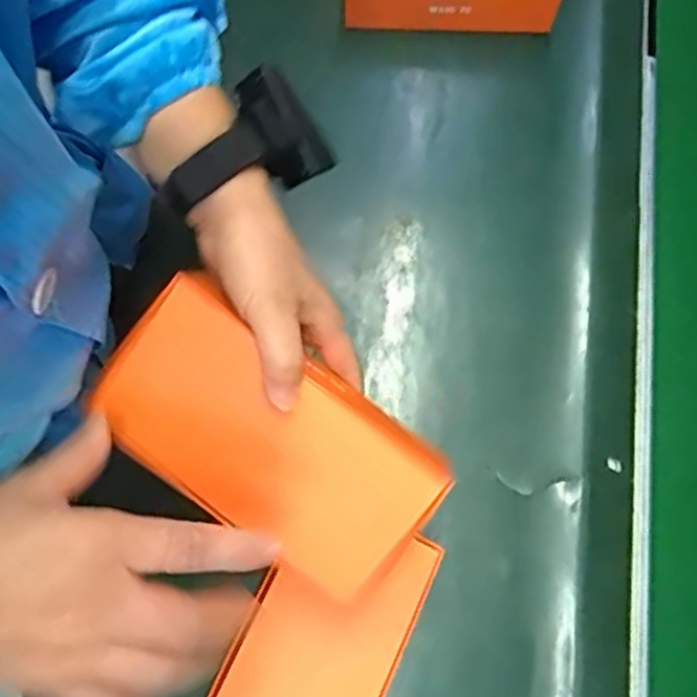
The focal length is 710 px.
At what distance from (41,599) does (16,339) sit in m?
0.107

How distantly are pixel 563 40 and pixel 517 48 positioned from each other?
1.57 inches

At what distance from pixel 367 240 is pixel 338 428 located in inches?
9.66

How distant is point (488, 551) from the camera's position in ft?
1.636

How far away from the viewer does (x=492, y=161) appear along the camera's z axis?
60.2 cm

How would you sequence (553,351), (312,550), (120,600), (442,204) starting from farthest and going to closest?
(442,204)
(553,351)
(312,550)
(120,600)

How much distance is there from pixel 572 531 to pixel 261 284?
0.936ft

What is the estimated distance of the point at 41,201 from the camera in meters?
0.255

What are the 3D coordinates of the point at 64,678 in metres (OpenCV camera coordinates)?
(-0.111, 0.128, 0.288)

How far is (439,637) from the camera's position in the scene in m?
0.499

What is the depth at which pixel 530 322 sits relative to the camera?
0.556 metres

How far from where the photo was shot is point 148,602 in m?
0.291

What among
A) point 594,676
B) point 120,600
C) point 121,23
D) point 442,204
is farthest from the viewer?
point 442,204

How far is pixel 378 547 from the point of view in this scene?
36.9 centimetres

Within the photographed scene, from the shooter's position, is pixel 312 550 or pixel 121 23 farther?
pixel 312 550

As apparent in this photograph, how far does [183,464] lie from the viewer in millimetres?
380

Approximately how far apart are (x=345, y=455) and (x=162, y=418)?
0.099 m

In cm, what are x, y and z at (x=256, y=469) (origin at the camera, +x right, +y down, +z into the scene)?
(-4.8, 6.1, 37.3)

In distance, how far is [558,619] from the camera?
0.476 m

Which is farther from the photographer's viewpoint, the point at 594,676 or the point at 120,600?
the point at 594,676

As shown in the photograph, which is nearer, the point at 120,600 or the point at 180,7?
the point at 120,600

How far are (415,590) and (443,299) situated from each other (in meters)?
0.239

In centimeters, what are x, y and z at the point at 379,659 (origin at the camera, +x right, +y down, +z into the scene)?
(1.8, 17.8, 42.6)
